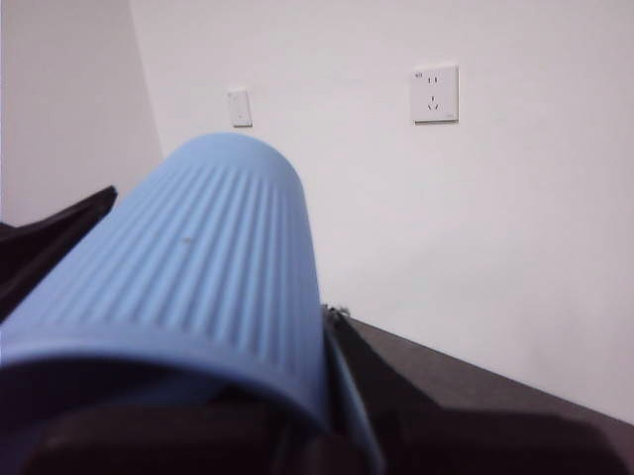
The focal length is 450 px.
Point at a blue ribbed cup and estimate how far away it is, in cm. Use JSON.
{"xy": [194, 279], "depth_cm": 8.9}
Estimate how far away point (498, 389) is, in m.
0.728
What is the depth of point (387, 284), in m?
0.928
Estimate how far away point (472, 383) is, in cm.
75.3
